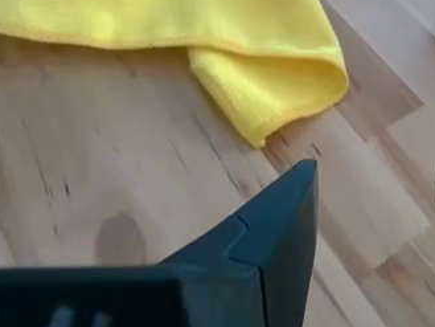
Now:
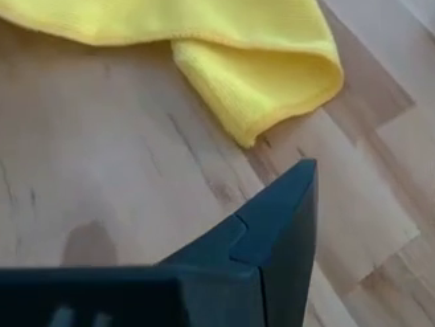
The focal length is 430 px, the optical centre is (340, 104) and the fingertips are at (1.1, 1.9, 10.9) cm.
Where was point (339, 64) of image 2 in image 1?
[344, 68]
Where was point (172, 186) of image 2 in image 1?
[195, 180]
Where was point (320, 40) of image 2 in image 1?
[327, 46]
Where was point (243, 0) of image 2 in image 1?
[253, 9]
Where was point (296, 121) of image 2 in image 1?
[306, 121]
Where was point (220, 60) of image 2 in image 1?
[231, 66]
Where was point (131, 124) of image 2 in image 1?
[155, 123]
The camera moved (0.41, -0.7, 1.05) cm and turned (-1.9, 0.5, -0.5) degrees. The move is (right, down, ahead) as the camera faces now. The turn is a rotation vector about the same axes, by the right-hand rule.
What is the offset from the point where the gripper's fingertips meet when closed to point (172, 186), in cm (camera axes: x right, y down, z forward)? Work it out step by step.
Same point in image 1: (195, 180)
Lens distortion: small
Corrected for the turn = (195, 180) rotated by (1.9, -0.5, 0.5) degrees = (191, 164)
Parallax in y = 164 - 186 = -22 px
Pixels from centre = 164 - 104 = 60 px
Depth = (focal length * move down - pixels from centre * move ahead) / parallax = (430 * (-0.7) - 60 * 1.05) / (-22) = (-301 - 63) / (-22) = -364 / (-22) = 16.5 cm
Right of the camera = (x - centre x) * depth / focal length = (172 - 340) * 16.5 / 430 = -6.4 cm
Down from the camera = (y - centre y) * depth / focal length = (186 - 104) * 16.5 / 430 = 3.1 cm
From the fingertips = (right, down, depth) - fingertips = (-6.4, 3.1, 16.5) - (1.1, 1.9, 10.9) = (-7.5, 1.2, 5.6) cm
Between the fingers? no
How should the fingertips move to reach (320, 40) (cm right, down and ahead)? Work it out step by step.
Same point in image 1: (327, 46)
Lens distortion: small
Corrected for the turn = (327, 46) rotated by (1.9, -0.5, 0.5) degrees = (324, 31)
Parallax in y = 31 - 40 = -9 px, too small to triangulate
Estimated depth ~ 21.2 cm
Right of the camera = (x - centre x) * depth / focal length = (320 - 340) * 21.2 / 430 = -1.0 cm
Down from the camera = (y - centre y) * depth / focal length = (40 - 104) * 21.2 / 430 = -3.2 cm
From the fingertips = (right, down, depth) - fingertips = (-1.0, -3.2, 21.2) - (1.1, 1.9, 10.9) = (-2.1, -5.1, 10.3) cm
Between the fingers? no
